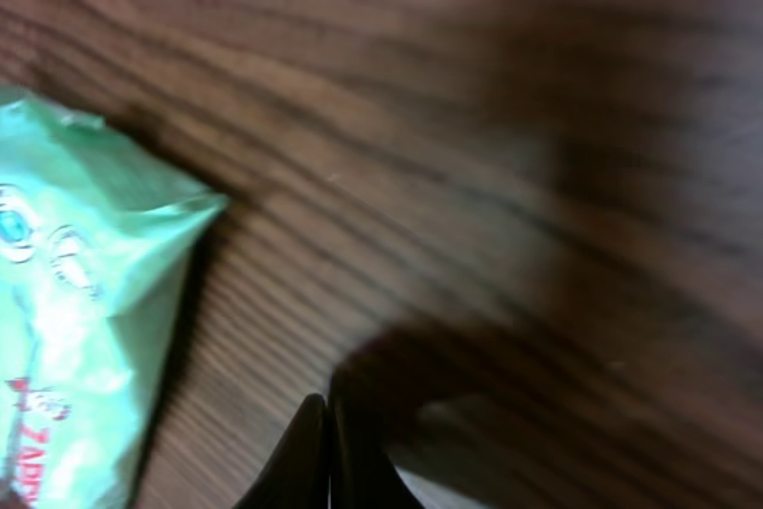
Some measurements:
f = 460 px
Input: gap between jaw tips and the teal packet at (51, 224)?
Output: 6.5 cm
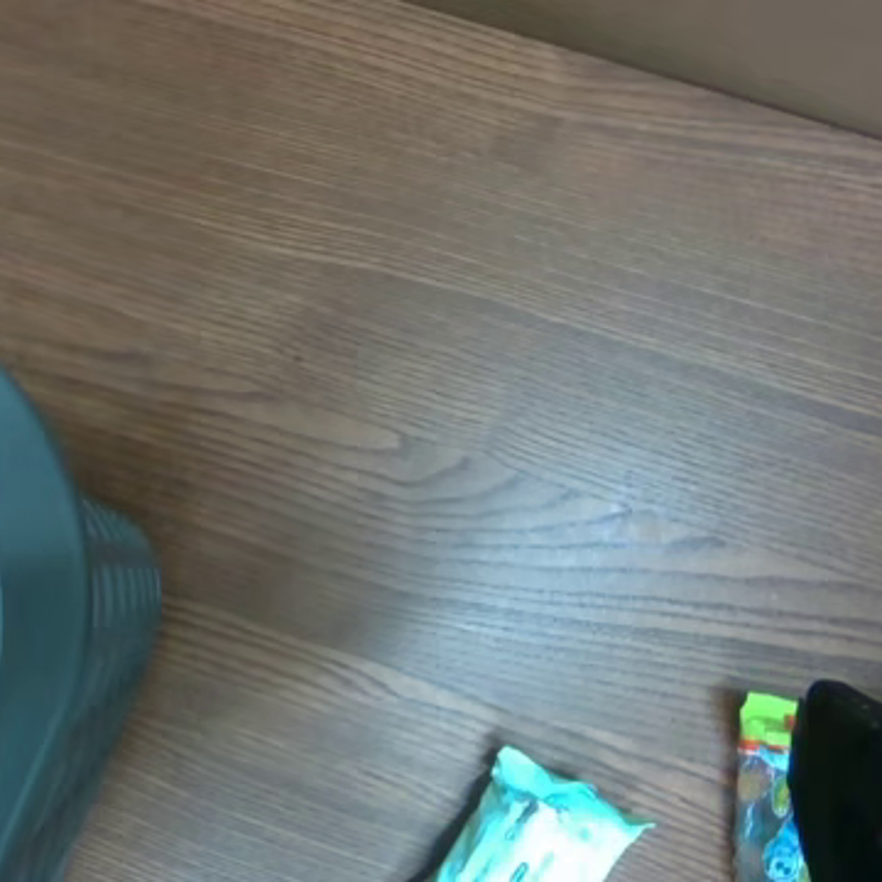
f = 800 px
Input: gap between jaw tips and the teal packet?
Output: 34.1 cm
